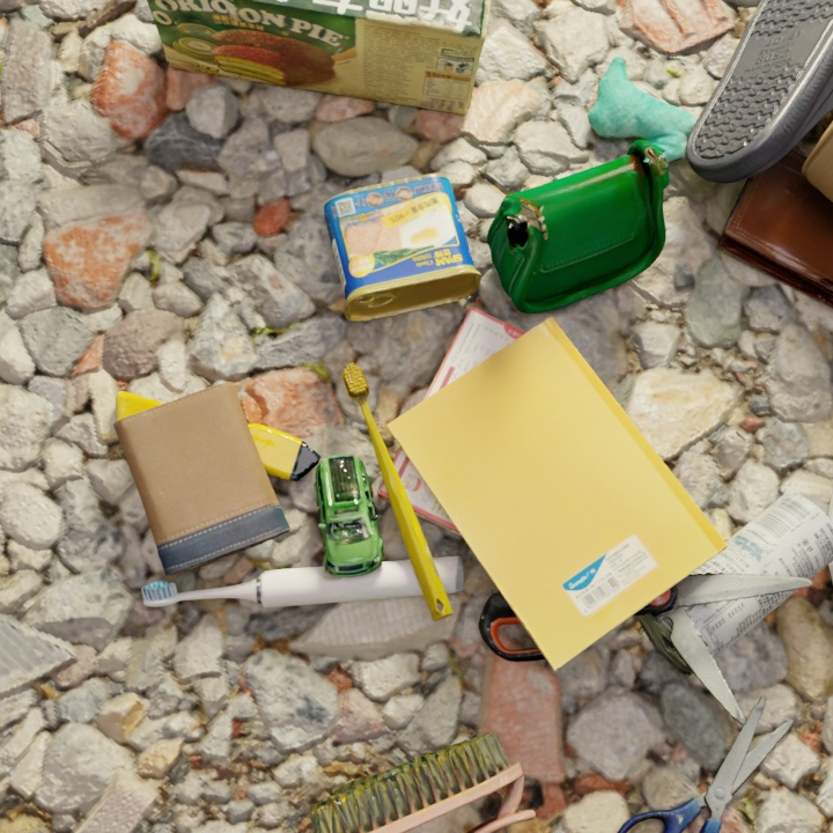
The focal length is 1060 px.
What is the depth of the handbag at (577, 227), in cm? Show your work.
Endpoints: (491, 259), (668, 183)
Real size ≈ 13.9 cm
Size in the image = √((668 - 491)² + (259 - 183)²) = 193 px
Depth = focal length × real size / size in the image = 1060 × 13.9 / 193 = 76.3 cm
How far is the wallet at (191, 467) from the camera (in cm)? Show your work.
Endpoints: (176, 399), (229, 554)
Real size ≈ 11.3 cm
Size in the image = √((229 - 176)² + (554 - 399)²) = 164 px
Depth = focal length × real size / size in the image = 1060 × 11.3 / 164 = 73.0 cm
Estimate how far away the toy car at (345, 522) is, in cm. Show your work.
Endpoints: (340, 454), (355, 575)
Real size ≈ 8.5 cm
Size in the image = √((355 - 340)² + (575 - 454)²) = 122 px
Depth = focal length × real size / size in the image = 1060 × 8.5 / 122 = 73.9 cm
